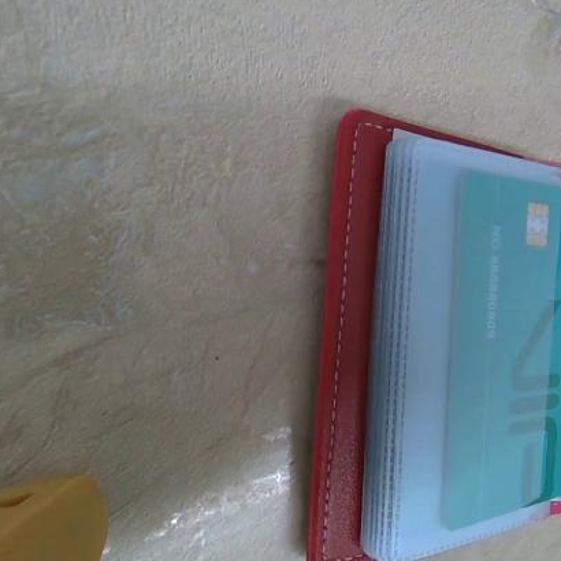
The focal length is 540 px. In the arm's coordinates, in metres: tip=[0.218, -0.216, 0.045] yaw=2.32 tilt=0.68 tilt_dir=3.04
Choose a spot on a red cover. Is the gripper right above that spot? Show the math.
Red cover: pixel (340, 381)
Going straight down, the gripper lands at: (289, 442)
Offset right in the picture ≈ 0.009 m
Offset up in the picture ≈ 0.014 m
Picture right, in the arm's axes = (cos(yaw), sin(yaw)) = (cos(2.32), sin(2.32)) = (-0.681, 0.732)
Picture up, in the arm's axes = (-sin(yaw), cos(yaw)) = (-0.732, -0.681)
Move = offset right × picture right + offset up × picture up = 0.009 × (-0.681, 0.732) + 0.014 × (-0.732, -0.681) = (-0.016, -0.003) m
Goal = tip + move = (0.218, -0.216) + (-0.016, -0.003) = (0.202, -0.219) m
Length of the move = √((-0.016)² + (-0.003)²) = 0.016 m
Lined up (within 0.02 m)? 0.016 < 0.02, so yes
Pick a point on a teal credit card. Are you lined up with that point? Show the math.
Teal credit card: pixel (520, 367)
Going straight down, the gripper lands at: (289, 442)
Offset right in the picture ≈ 0.057 m
Offset up in the picture ≈ 0.014 m
Picture right, in the arm's axes = (cos(yaw), sin(yaw)) = (cos(2.32), sin(2.32)) = (-0.681, 0.732)
Picture up, in the arm's axes = (-sin(yaw), cos(yaw)) = (-0.732, -0.681)
Move = offset right × picture right + offset up × picture up = 0.057 × (-0.681, 0.732) + 0.014 × (-0.732, -0.681) = (-0.049, 0.032) m
Goal = tip + move = (0.218, -0.216) + (-0.049, 0.032) = (0.169, -0.184) m
Length of the move = √((-0.049)² + 0.032²) = 0.059 m
Lined up (within 0.02 m)? 0.059 ≥ 0.02, so no
